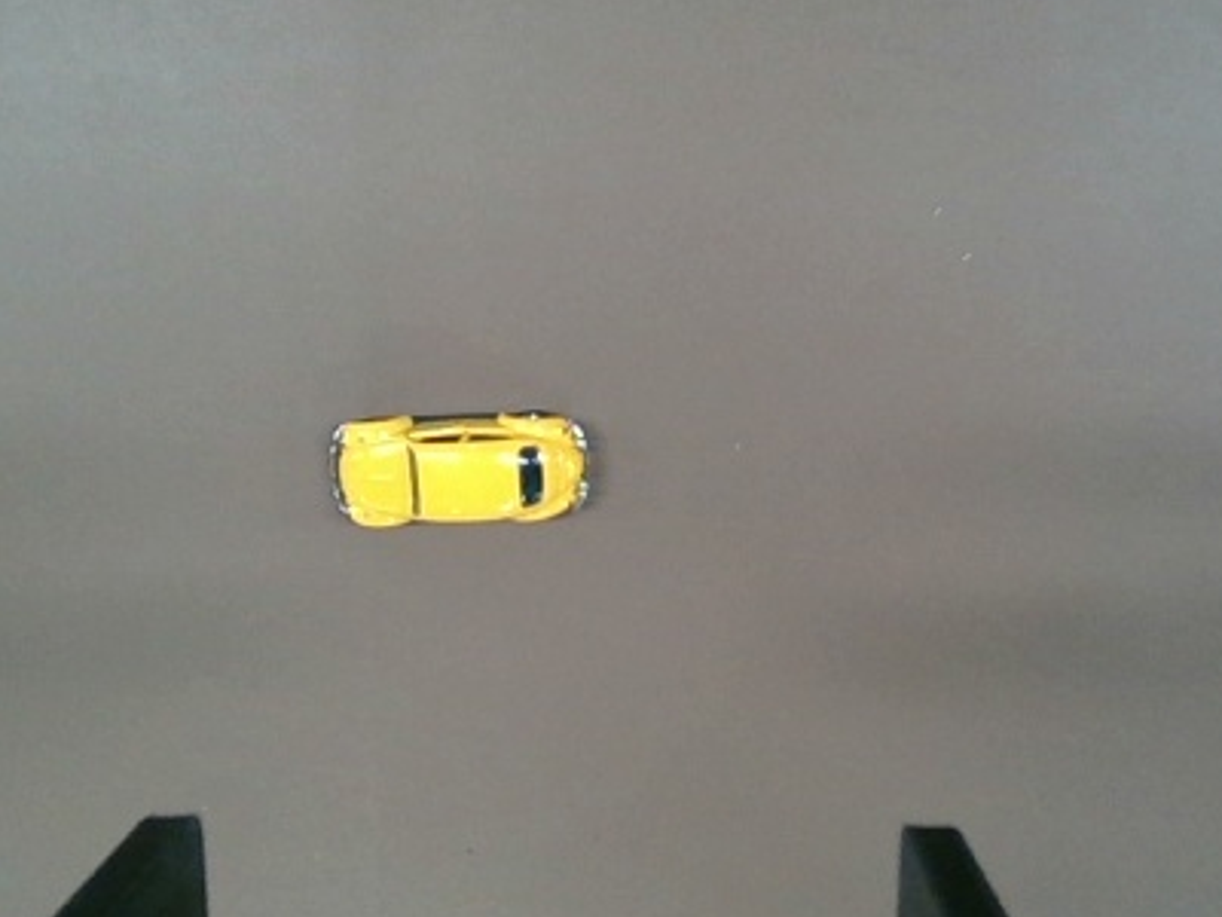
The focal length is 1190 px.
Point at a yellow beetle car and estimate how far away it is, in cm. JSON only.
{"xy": [514, 463], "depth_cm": 49.6}
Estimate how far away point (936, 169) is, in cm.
50.2
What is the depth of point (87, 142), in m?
0.509
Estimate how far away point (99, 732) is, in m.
0.558
